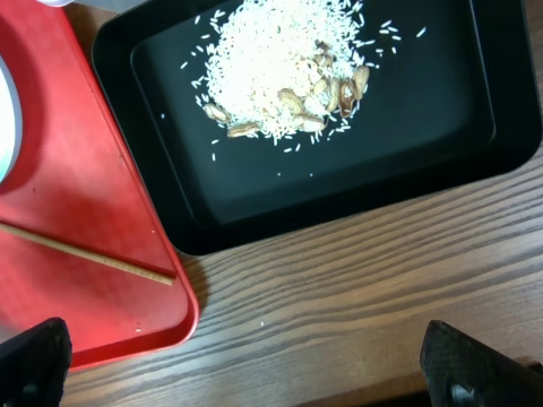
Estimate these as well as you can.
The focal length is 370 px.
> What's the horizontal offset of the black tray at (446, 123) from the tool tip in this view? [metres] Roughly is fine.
right 0.15 m
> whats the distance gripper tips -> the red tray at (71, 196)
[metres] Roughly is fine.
0.30 m
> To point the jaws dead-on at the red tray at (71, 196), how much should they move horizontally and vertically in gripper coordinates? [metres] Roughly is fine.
left 0.17 m, down 0.07 m
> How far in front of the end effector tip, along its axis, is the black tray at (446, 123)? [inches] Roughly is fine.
8 in
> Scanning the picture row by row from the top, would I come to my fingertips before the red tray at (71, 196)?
no
